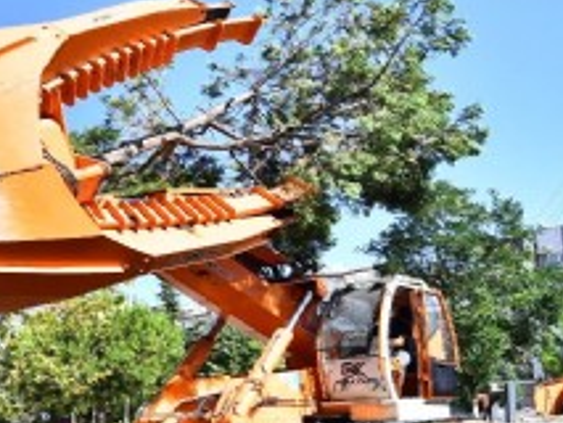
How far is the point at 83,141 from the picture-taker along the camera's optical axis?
1451 cm

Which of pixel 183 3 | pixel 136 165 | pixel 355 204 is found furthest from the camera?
pixel 355 204

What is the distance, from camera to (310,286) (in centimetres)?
1111

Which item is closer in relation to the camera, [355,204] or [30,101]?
[30,101]

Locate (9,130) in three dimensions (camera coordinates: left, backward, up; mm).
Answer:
(2051, -6944, 602)

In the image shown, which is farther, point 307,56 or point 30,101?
point 307,56

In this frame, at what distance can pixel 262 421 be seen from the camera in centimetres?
1008

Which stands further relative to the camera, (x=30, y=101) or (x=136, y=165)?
(x=136, y=165)

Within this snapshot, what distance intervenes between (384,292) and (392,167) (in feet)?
15.1

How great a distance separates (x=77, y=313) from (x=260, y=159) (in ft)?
28.8

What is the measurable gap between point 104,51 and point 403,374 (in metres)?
5.20

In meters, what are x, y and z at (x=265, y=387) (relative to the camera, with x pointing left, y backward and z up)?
(0.18, -10.23, -1.97)

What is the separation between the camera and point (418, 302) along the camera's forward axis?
1099 centimetres

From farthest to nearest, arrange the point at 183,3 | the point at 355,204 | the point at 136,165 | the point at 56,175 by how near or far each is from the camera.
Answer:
the point at 355,204
the point at 136,165
the point at 183,3
the point at 56,175

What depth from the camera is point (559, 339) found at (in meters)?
26.0

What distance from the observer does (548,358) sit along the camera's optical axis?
2564 centimetres

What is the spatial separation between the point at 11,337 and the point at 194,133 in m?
5.37

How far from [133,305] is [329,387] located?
29.5m

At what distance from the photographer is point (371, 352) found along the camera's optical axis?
34.7 ft

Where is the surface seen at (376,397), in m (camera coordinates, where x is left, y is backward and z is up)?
(-1.07, -10.35, -2.11)

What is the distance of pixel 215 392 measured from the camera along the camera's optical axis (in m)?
10.9

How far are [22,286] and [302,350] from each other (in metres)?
4.69

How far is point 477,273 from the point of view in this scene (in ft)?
79.1
